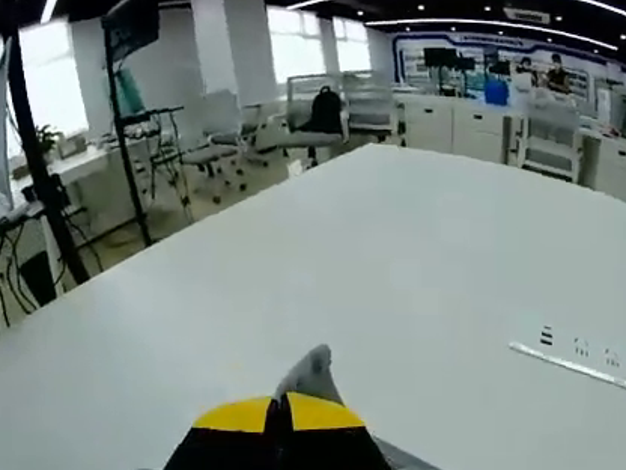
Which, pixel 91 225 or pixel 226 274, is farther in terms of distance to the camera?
pixel 91 225

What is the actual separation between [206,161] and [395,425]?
8.958ft

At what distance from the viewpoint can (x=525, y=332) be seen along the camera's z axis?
0.234 meters

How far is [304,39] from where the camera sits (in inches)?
193.88

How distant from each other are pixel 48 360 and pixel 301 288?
276mm

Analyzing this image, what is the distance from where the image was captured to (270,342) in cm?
25.2

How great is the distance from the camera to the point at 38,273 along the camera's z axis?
128.7 centimetres

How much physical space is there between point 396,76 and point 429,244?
265.98 inches

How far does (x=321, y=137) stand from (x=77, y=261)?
6.707 feet

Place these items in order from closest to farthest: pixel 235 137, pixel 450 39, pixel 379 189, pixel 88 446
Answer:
pixel 88 446, pixel 379 189, pixel 235 137, pixel 450 39

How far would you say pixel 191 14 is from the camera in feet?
12.341

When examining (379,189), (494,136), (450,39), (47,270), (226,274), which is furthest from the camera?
(450,39)

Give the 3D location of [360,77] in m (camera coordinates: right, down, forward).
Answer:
(0.435, -1.330, 2.452)

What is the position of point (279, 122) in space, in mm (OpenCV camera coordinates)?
(-303, -1086, 2930)

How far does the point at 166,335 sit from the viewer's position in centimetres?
26.0

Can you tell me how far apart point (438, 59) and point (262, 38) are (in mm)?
2986

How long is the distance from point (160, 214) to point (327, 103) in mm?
1685

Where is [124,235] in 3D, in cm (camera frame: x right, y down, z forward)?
(-156.2, -1.1, 231.6)

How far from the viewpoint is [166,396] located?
7.82 inches

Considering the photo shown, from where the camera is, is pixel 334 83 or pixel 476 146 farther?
pixel 334 83

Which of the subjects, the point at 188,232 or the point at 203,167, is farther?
the point at 203,167

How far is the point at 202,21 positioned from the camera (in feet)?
11.271

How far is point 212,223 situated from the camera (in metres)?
0.472
